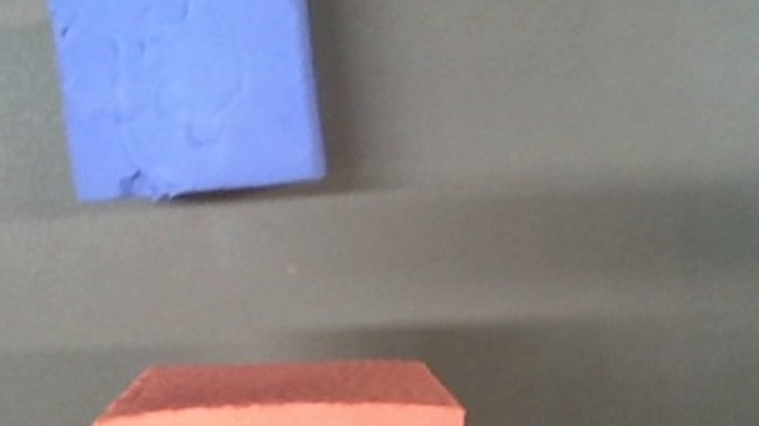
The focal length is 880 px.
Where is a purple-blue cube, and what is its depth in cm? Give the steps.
Position in the image: (186, 80)
Edge pixels: (61, 89), (309, 57)
Apparent size = sqrt((309 - 61)**2 + (89 - 57)**2) = 250 px
Physical size ~ 6.2 cm
Distance from the camera = focal length * physical size / apparent size = 880 * 6.2 / 250 = 21.8 cm
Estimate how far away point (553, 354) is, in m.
0.285
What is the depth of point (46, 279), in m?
0.286
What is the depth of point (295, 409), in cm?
13.3
